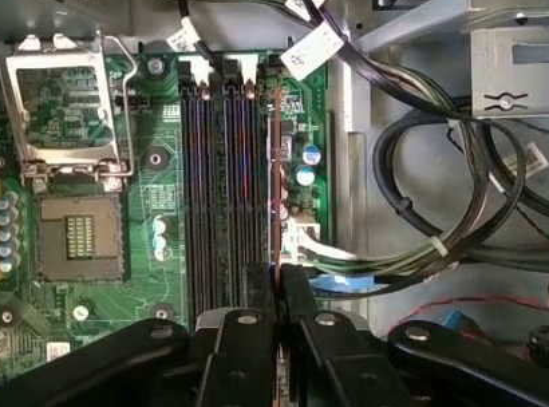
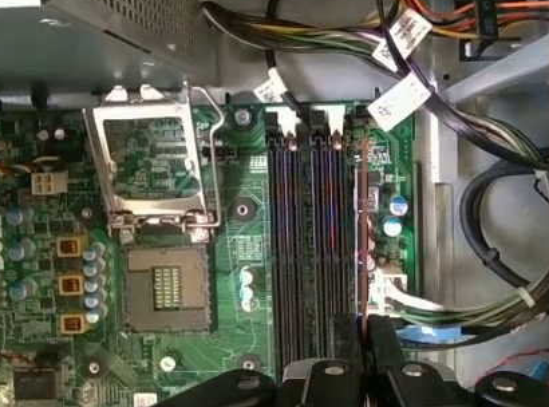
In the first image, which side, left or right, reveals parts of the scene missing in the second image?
right
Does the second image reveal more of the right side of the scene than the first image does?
no
